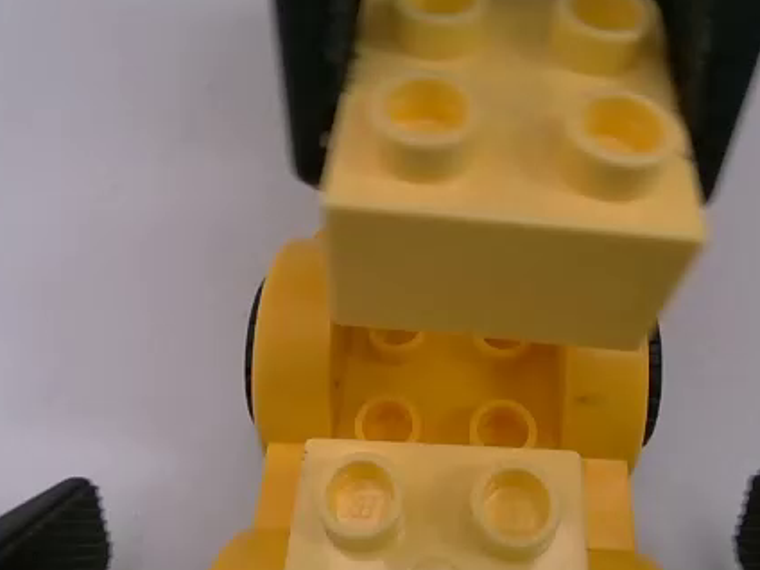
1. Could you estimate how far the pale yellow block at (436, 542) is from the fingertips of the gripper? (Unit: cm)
2.0 cm
